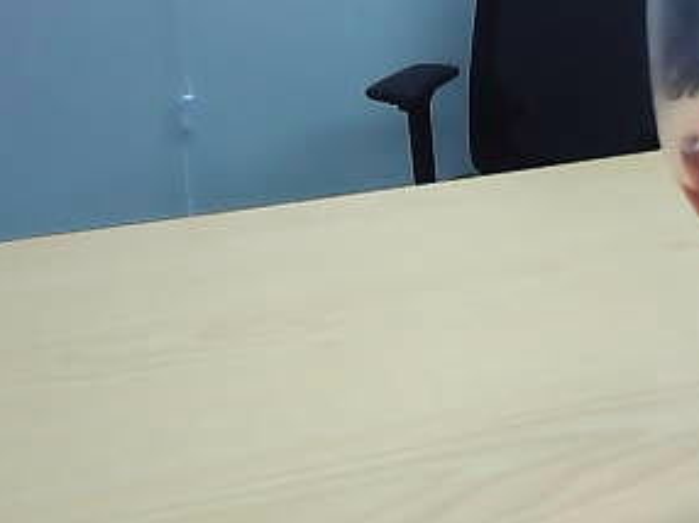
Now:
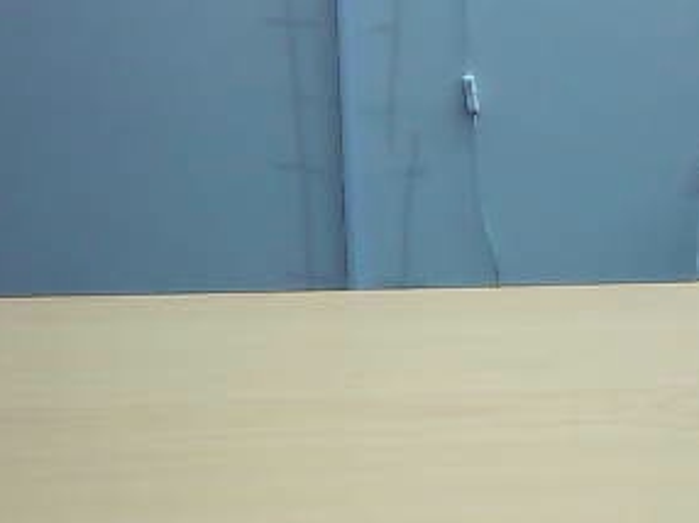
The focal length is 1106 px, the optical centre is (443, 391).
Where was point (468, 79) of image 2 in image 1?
out of view
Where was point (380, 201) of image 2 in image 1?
out of view
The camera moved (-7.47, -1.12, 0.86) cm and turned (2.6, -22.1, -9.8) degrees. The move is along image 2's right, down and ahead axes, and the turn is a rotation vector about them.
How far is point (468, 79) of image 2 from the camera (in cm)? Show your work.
Same point in image 1: out of view, so can't triangulate
Estimated depth ≈ 178.3 cm
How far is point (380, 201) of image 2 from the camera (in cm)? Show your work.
Same point in image 1: out of view, so can't triangulate
Estimated depth ≈ 185.6 cm
